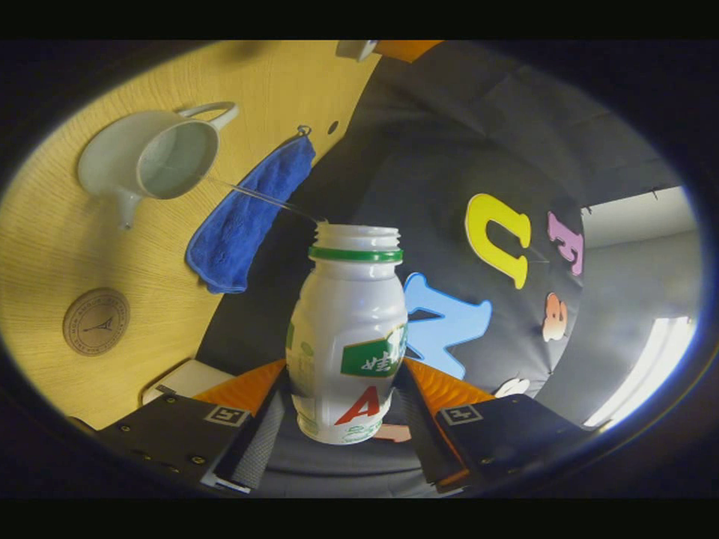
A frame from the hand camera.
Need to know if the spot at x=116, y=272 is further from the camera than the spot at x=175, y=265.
Nope.
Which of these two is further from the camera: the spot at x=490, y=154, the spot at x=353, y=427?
That's the spot at x=490, y=154.
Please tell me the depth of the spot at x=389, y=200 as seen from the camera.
0.681 m, roughly.
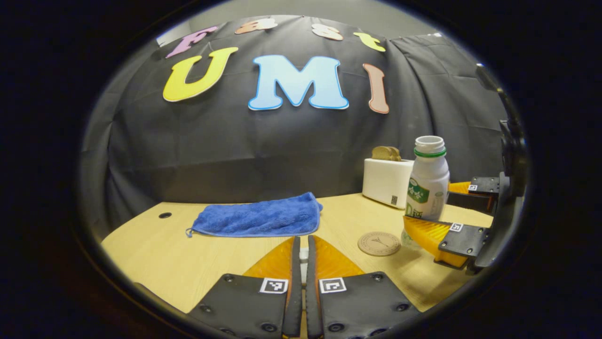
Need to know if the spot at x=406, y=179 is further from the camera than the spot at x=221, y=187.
Nope.
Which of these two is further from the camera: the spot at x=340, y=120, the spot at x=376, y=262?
That's the spot at x=340, y=120.
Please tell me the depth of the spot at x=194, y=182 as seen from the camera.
0.458 m, roughly.
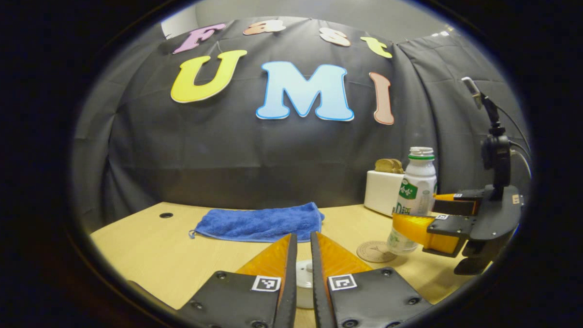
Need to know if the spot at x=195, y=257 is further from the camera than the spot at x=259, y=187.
Nope.
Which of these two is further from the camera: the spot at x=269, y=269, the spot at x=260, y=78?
That's the spot at x=260, y=78.
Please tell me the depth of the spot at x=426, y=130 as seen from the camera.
0.608 m, roughly.
